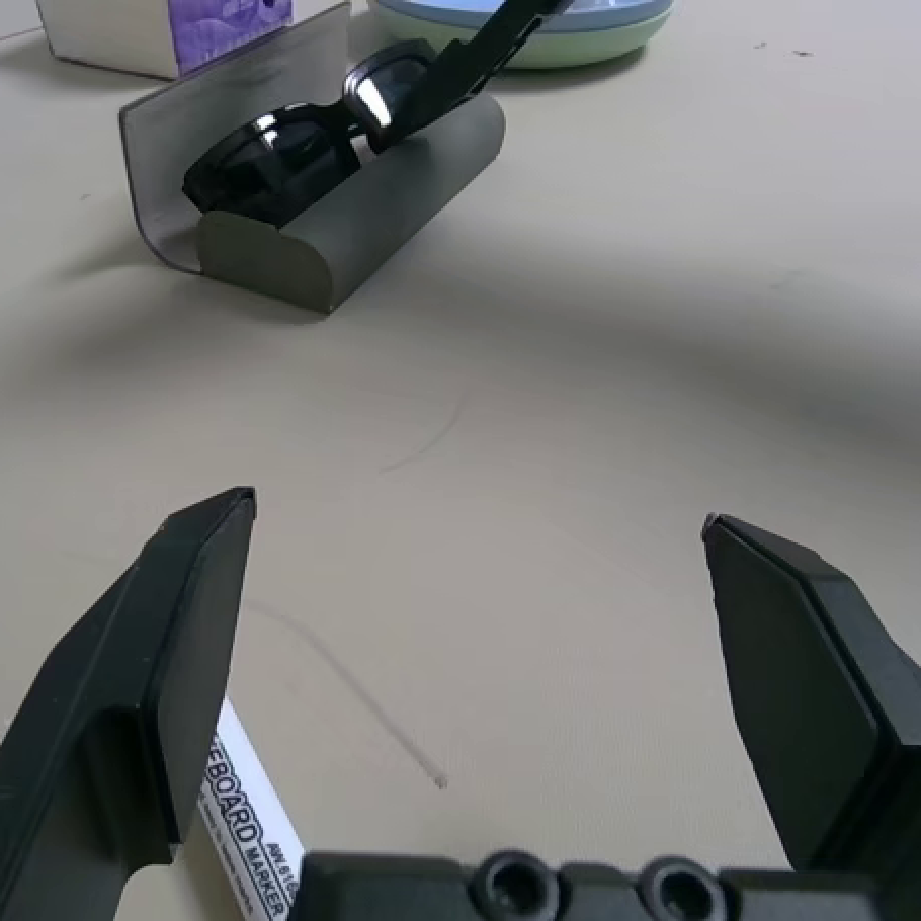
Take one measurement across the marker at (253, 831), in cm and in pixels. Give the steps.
Actual span ≈ 1.4 cm
Endpoints: (214, 848), (288, 818)
Apparent span = √((288 - 214)² + (848 - 818)²) = 80 px
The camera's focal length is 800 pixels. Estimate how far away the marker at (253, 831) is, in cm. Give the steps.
Depth = focal length · actual span / apparent span = 800 · 1.4 / 80 = 14.0 cm
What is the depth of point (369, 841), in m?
0.151
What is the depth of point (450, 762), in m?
0.161
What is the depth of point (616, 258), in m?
0.300
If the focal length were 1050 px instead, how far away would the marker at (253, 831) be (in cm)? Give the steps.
Depth = focal length · actual span / apparent span = 1050 · 1.4 / 80 = 18.4 cm
